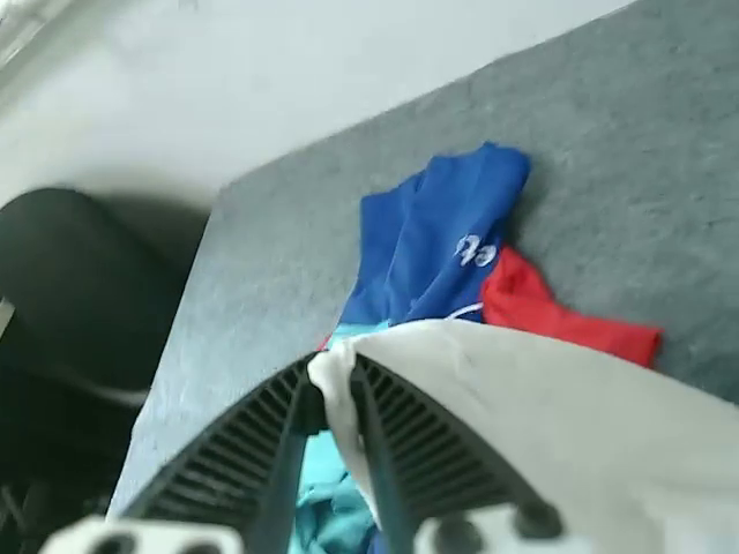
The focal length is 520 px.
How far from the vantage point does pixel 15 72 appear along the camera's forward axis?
53.8 centimetres

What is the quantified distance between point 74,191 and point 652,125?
627 mm

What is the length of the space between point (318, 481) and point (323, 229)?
26.5 centimetres

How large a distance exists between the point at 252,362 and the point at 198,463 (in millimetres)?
374

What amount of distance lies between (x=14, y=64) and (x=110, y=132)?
0.109m

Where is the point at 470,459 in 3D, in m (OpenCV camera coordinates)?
(0.018, 0.031, 0.090)

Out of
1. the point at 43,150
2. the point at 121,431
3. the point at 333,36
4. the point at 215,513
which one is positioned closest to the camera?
the point at 215,513

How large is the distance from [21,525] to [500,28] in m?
1.555

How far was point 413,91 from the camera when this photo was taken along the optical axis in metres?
0.513

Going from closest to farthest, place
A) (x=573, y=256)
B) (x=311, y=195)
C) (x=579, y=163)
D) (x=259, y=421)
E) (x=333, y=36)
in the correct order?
(x=259, y=421) < (x=573, y=256) < (x=579, y=163) < (x=333, y=36) < (x=311, y=195)

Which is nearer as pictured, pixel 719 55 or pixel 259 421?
pixel 259 421

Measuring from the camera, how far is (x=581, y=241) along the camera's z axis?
0.332 metres

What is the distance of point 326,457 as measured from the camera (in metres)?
0.297

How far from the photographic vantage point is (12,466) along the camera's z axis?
92.6cm

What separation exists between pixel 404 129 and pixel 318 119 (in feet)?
0.347

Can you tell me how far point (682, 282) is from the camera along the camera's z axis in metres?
0.285

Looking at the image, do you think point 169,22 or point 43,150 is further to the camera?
point 43,150

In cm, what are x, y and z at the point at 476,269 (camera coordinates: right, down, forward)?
(7.0, -0.6, 33.4)

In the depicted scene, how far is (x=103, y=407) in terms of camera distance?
1022 millimetres

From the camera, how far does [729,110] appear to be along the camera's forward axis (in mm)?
319

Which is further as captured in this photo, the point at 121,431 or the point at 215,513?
the point at 121,431

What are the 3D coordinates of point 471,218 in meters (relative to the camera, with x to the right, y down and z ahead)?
(0.069, -0.039, 0.342)

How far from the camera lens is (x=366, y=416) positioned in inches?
4.40
